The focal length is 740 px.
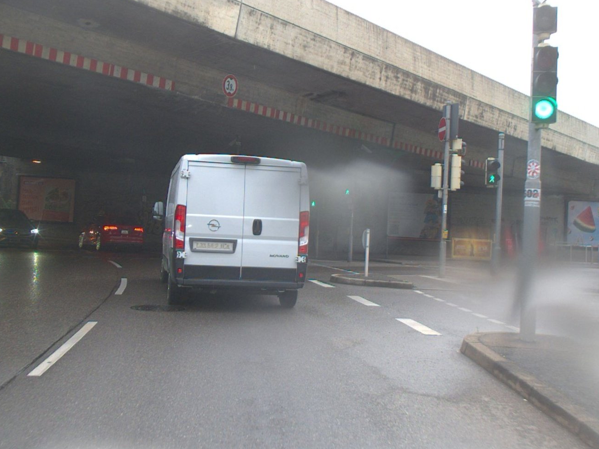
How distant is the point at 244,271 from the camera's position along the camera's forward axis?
34.5 feet

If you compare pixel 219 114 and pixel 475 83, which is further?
pixel 475 83

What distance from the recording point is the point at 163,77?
1864 centimetres

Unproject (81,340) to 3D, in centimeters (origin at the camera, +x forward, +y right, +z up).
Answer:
(824, -242, -122)

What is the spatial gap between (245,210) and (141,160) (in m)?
29.5

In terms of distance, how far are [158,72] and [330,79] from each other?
5341mm

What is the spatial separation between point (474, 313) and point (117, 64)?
10320 millimetres

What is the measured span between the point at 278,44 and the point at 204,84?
2710mm

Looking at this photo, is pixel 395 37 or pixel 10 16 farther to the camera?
pixel 395 37

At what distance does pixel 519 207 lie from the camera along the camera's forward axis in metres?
44.3

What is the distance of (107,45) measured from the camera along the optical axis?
56.5ft

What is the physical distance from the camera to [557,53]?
320 inches

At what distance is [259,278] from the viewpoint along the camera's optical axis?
10.6 meters

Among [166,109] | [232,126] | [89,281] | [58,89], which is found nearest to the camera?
[89,281]

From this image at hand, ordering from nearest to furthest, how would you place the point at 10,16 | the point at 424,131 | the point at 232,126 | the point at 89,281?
the point at 89,281
the point at 10,16
the point at 232,126
the point at 424,131

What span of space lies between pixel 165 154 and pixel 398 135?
15415 mm

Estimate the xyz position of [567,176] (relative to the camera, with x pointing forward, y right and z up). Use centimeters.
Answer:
(4022, 1439, 249)

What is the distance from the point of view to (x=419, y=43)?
23.3m

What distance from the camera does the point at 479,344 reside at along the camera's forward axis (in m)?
7.95

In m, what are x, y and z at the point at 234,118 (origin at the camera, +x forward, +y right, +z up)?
(22.85, -2.01, 3.11)

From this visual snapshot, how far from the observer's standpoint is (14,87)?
20.0 meters

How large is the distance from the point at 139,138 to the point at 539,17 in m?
24.3

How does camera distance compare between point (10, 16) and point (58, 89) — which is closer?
point (10, 16)
